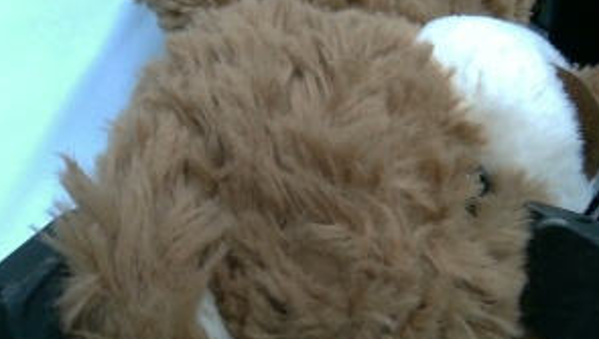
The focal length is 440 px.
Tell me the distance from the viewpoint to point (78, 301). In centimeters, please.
roughly 6.3 centimeters
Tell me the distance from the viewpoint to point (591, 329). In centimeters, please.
roughly 7.2 centimeters
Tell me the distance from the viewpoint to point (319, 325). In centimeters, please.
roughly 6.8 centimeters
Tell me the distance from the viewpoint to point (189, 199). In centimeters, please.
roughly 7.2 centimeters
